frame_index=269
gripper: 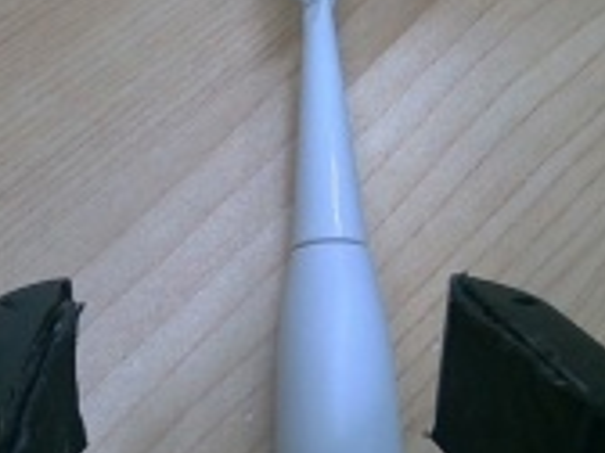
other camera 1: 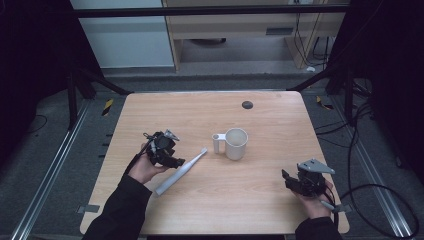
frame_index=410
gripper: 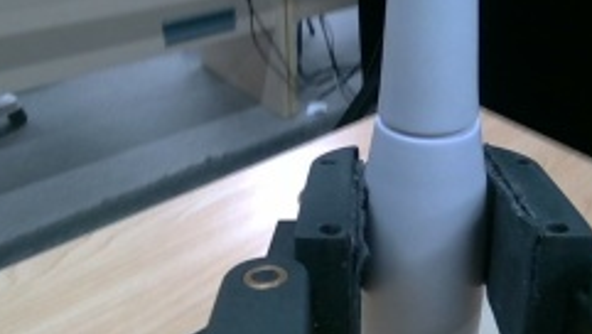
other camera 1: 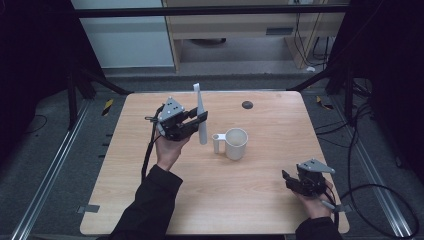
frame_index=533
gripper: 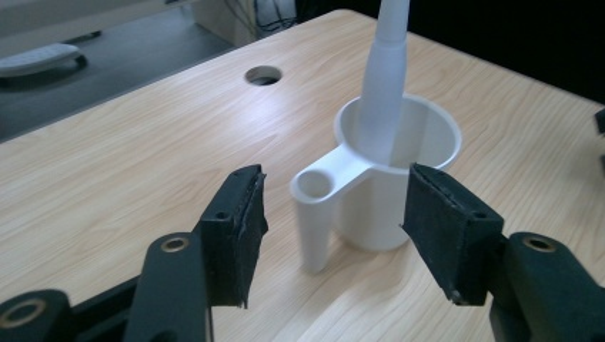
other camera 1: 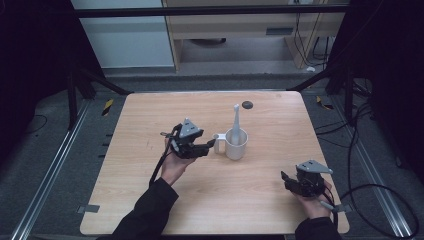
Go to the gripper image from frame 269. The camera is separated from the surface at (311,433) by 0.152 metres.
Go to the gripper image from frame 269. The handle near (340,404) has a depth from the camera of 0.154 metres.
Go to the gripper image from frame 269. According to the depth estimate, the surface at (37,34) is 0.185 metres from the camera.
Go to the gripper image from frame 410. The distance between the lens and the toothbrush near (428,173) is 0.086 metres.
